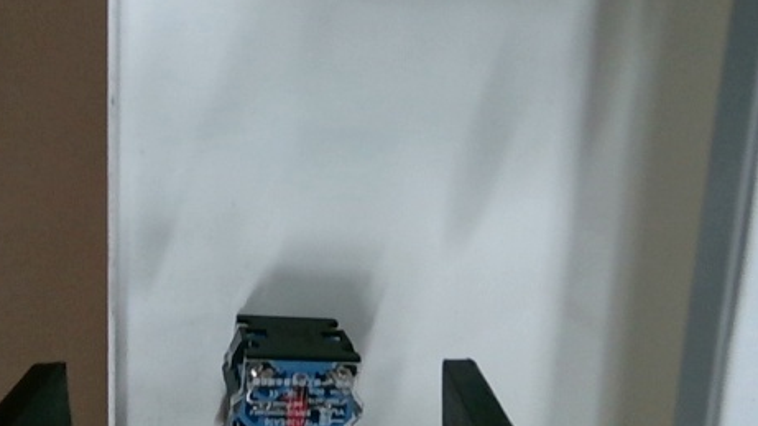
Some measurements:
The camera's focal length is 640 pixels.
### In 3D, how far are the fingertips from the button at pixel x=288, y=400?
0.013 metres

